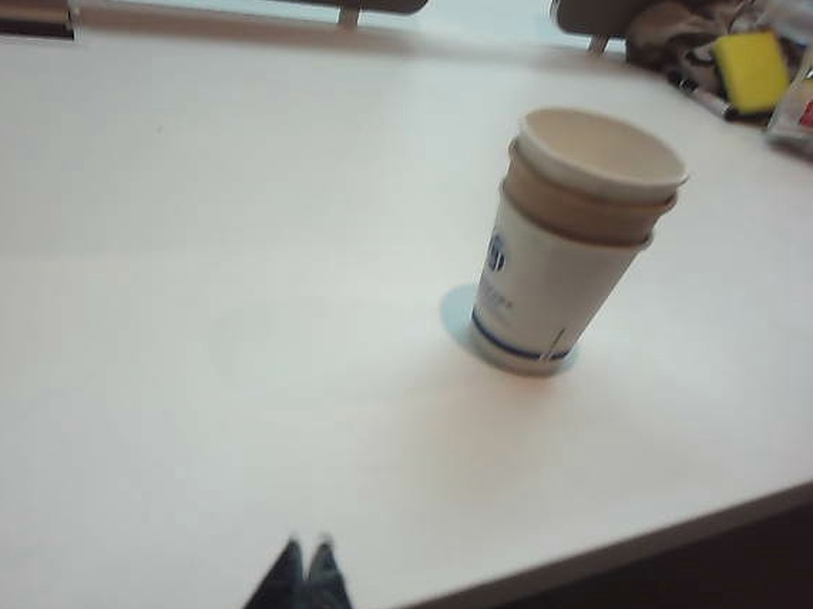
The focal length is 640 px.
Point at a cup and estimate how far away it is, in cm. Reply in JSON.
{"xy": [587, 189], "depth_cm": 25.9}
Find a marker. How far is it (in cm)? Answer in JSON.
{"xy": [706, 100], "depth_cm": 84.4}
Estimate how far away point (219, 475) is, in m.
0.25
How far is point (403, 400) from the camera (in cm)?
29.9
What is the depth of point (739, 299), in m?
0.44
